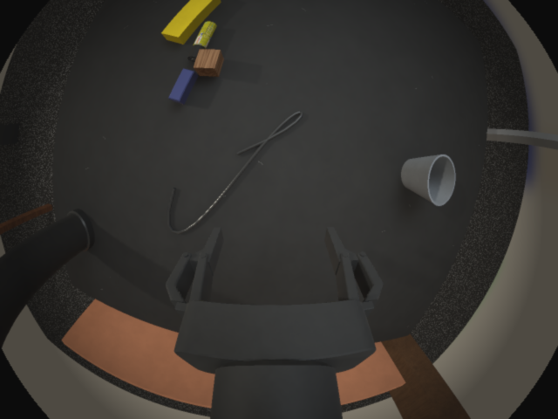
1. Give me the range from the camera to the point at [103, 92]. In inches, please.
That's 7.7 in.
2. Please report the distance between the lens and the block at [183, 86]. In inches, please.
8.0 in, roughly.
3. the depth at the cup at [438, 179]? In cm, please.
About 25.8 cm from the camera.
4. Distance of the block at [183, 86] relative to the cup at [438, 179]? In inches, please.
It's about 17.0 in.
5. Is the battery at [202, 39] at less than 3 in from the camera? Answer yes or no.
No
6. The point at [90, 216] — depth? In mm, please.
Depth: 253 mm.
